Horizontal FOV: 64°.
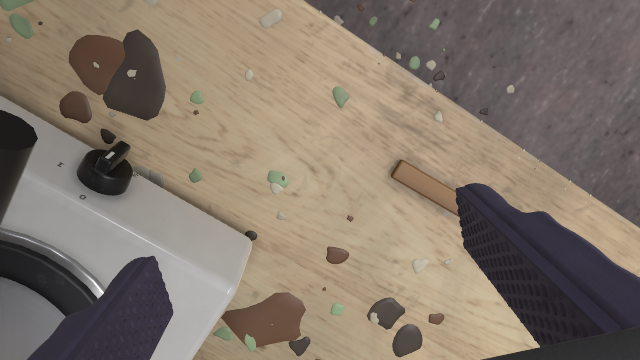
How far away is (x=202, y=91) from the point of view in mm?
372

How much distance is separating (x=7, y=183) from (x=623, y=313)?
0.563ft

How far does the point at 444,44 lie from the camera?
1.223 metres

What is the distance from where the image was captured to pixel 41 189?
0.312 meters

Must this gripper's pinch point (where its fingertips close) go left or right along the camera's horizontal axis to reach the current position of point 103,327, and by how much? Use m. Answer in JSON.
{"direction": "left", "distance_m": 0.055}

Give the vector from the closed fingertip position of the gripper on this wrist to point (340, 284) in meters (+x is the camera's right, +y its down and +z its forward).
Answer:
(0.020, 0.060, 0.233)

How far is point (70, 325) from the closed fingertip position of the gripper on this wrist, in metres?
0.080

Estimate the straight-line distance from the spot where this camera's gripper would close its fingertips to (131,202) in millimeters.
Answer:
203

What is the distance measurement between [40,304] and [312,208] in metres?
0.194

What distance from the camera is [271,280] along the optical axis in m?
0.415

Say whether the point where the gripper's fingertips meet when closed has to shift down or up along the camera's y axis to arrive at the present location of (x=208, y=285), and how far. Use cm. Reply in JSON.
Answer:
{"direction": "down", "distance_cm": 4.3}

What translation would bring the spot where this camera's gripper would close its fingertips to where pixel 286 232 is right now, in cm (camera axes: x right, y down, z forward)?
(-2.3, 1.6, 22.0)

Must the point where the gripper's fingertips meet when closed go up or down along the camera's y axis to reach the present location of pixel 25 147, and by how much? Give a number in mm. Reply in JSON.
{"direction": "up", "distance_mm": 36}

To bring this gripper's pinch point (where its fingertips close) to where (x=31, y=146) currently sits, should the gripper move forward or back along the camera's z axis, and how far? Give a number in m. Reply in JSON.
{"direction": "back", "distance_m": 0.023}

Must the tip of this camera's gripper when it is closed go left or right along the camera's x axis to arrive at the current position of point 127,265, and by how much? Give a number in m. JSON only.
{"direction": "left", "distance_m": 0.064}

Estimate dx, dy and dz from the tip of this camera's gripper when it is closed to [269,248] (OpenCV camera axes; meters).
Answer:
(-0.037, 0.029, 0.223)

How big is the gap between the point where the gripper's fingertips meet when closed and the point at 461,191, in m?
0.057

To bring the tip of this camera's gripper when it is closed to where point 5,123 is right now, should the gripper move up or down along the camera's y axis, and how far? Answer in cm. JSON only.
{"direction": "up", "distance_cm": 4.4}

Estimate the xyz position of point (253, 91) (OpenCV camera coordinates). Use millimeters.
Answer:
(-49, -65, 373)

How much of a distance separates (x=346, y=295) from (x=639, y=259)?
0.243 m
